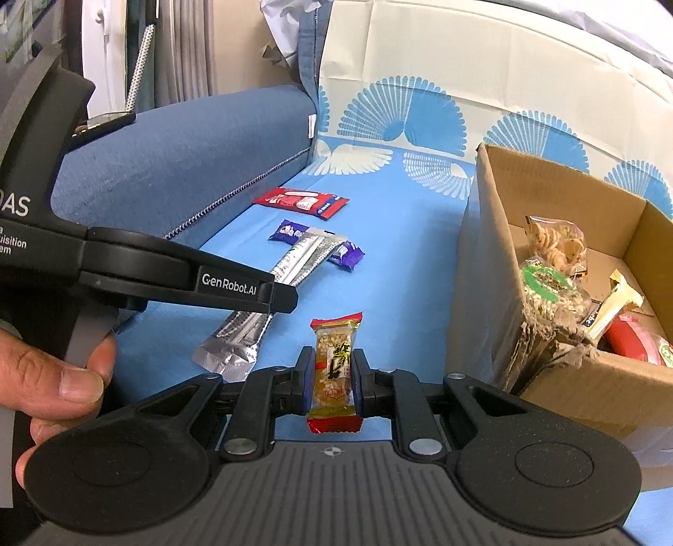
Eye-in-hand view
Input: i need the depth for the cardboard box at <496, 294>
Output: 129 mm
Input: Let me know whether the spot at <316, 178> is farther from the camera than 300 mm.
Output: yes
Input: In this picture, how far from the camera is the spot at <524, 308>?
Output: 94 mm
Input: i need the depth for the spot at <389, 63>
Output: 537 mm
